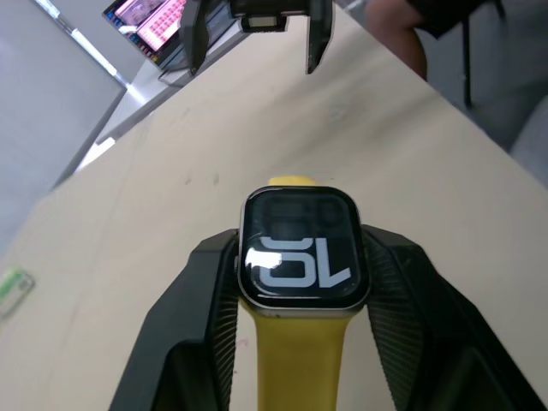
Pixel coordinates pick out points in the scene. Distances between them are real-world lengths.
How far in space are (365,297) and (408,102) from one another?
9.11 inches

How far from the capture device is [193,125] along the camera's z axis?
0.593m

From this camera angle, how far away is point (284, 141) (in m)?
0.346

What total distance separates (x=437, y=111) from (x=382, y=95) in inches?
2.58

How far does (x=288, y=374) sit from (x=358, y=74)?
0.326 metres

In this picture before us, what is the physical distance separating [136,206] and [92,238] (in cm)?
10.1

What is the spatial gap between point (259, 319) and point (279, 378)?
19 mm

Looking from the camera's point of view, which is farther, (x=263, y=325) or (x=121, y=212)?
(x=121, y=212)

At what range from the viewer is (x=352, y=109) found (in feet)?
1.013

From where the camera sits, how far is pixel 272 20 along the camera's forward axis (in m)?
0.282

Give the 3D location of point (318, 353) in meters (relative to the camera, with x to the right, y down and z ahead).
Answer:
(0.012, 0.038, 0.084)

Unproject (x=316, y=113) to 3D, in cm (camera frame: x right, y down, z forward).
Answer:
(4.8, -9.3, 34.4)

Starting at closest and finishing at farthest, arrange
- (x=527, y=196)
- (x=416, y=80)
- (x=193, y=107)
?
(x=527, y=196) < (x=416, y=80) < (x=193, y=107)

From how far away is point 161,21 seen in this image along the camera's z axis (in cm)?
118.2

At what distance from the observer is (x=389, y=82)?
0.302 metres

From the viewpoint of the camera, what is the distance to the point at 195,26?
24.3 cm

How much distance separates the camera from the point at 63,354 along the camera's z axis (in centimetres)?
34.5

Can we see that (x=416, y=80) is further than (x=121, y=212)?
No

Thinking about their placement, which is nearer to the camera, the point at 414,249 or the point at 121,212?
the point at 414,249

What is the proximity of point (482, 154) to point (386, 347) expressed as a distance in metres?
0.164

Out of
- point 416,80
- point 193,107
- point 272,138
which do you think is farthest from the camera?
point 193,107

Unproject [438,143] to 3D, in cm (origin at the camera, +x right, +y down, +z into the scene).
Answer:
(11.1, -4.0, 21.8)

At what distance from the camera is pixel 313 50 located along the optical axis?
26.5 centimetres
